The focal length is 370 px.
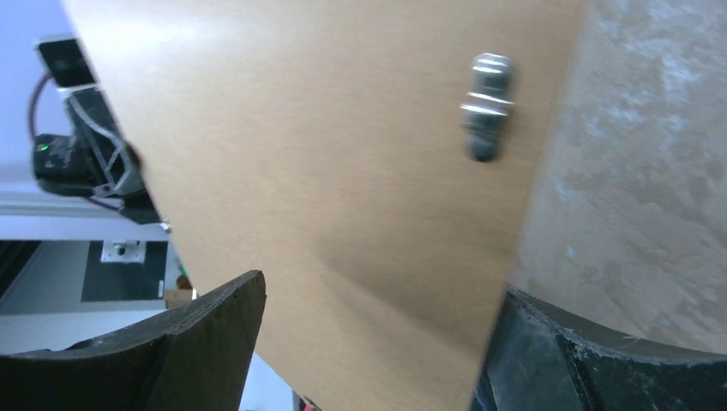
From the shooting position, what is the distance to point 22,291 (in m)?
2.996

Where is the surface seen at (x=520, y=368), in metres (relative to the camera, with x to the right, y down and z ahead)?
(0.038, 0.040, 0.094)

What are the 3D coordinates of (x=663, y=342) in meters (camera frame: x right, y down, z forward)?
(0.173, 0.078, 0.218)

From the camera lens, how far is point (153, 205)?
458 mm

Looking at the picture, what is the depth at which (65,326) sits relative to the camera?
9.390 ft

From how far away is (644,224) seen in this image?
23.0 cm

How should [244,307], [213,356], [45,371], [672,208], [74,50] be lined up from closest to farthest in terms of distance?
[45,371], [213,356], [244,307], [672,208], [74,50]

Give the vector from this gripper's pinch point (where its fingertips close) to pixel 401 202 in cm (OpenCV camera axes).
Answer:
(1.1, -2.9, -3.8)

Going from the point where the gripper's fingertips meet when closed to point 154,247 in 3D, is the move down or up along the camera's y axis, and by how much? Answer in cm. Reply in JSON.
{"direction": "down", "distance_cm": 9.3}

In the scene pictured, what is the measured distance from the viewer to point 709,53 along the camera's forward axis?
201 mm

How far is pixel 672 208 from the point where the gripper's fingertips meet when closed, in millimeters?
193

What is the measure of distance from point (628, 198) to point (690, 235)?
0.139 feet

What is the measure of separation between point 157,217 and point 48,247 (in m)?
3.768

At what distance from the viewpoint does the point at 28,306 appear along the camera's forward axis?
9.602 feet

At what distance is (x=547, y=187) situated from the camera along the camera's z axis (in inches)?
12.04

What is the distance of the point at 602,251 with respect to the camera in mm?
257

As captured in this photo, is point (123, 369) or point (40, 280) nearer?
point (123, 369)

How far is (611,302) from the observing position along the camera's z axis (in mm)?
249

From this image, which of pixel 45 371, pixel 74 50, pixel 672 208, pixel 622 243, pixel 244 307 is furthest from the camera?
pixel 74 50

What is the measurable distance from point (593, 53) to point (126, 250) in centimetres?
132.5

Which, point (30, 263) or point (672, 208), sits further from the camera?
point (30, 263)

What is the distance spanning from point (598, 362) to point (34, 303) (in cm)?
403.5

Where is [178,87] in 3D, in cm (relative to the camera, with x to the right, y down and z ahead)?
(-9.3, -6.0, 18.0)

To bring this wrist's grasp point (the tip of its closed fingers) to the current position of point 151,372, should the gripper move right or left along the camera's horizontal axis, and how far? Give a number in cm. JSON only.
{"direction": "left", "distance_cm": 3.9}

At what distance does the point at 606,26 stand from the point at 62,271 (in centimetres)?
403.3

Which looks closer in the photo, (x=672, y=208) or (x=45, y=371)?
(x=45, y=371)

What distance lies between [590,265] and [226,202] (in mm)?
249
